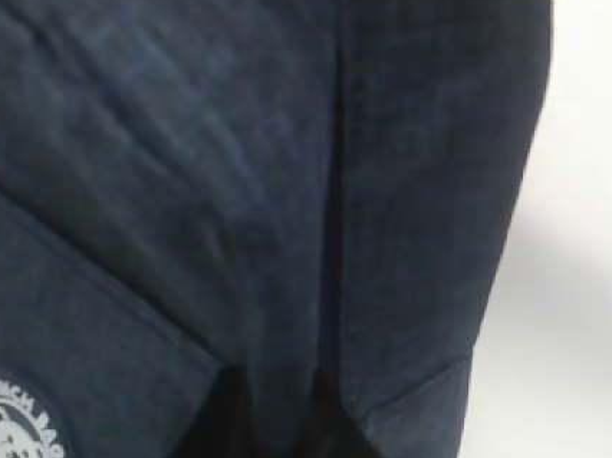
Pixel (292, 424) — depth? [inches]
The camera is 3.9 inches from pixel (292, 424).
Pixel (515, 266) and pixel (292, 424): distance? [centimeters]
Just about 24.1 centimeters.
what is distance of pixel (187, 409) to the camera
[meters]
I'd estimate 0.120 meters.
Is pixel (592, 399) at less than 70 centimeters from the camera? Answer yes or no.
Yes
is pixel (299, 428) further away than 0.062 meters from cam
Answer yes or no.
Yes
